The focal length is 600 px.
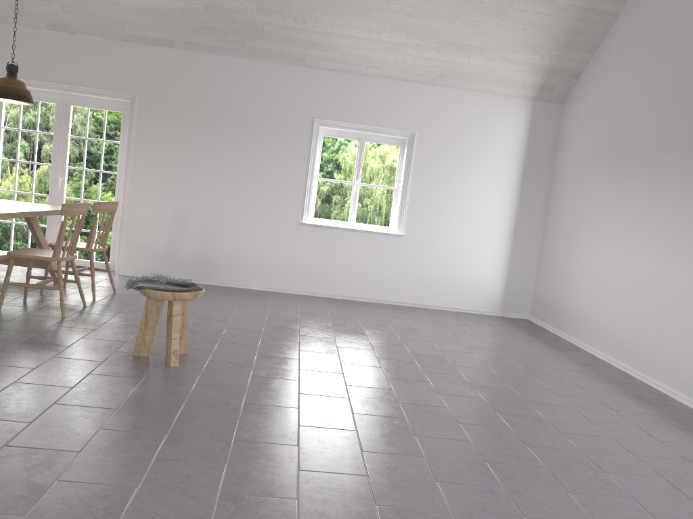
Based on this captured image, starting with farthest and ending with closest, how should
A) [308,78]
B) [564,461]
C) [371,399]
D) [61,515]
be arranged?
[308,78] > [371,399] > [564,461] > [61,515]

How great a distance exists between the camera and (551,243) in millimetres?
7038

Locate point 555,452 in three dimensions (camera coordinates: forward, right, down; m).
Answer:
(3.15, 1.10, 1.01)

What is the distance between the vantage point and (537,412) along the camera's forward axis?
378cm

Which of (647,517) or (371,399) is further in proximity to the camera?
(371,399)

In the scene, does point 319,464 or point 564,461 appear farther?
point 564,461

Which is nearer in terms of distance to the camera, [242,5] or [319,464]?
[319,464]

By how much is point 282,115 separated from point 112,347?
3767mm

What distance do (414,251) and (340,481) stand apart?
490cm

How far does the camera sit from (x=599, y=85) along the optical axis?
6323 mm

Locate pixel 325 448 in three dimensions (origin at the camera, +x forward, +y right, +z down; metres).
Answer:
(2.84, -0.10, 0.90)

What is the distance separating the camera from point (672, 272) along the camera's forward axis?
4754mm

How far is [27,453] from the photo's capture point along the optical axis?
7.99 ft

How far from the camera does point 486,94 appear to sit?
710 centimetres

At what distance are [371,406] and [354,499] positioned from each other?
1136 millimetres

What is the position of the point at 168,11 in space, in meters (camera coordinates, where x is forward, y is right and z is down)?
(6.34, -1.88, -2.62)

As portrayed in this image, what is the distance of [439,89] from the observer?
7.05 metres

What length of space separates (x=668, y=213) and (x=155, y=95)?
5371 millimetres

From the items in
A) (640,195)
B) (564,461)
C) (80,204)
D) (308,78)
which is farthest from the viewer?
(308,78)

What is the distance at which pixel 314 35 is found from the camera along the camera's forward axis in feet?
21.3

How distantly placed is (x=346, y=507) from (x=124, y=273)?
17.7ft

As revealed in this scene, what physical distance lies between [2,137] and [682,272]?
23.4 ft

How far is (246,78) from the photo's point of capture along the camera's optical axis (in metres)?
6.87
